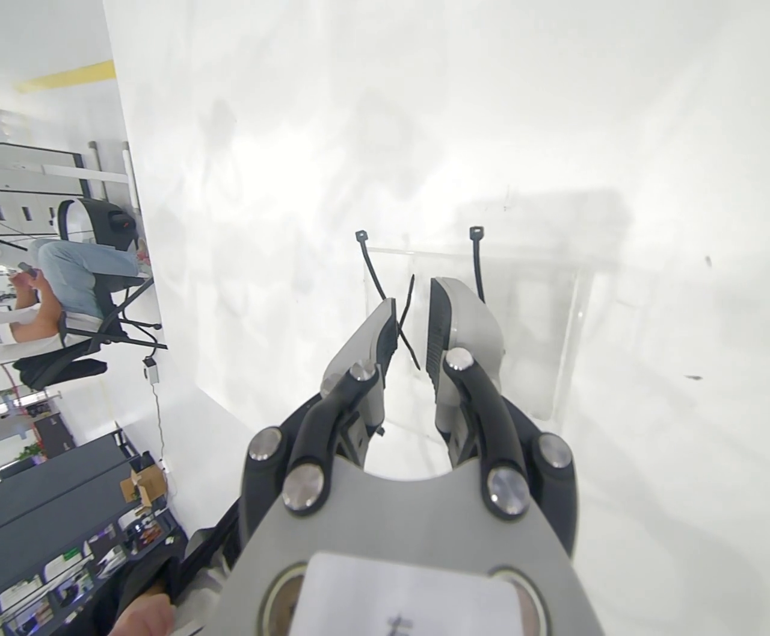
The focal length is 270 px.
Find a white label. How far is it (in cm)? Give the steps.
Position in the image: (416, 593)
Edge pixels: (299, 594), (526, 594)
Span in pixels = 526 − 299 = 227 px
Real span ≈ 4.0 cm
Distance = focal length × real span / span in pixels = 270 × 4.0 / 227 = 4.8 cm
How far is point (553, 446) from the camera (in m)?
0.069
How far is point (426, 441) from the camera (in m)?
0.184
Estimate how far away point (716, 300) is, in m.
0.100
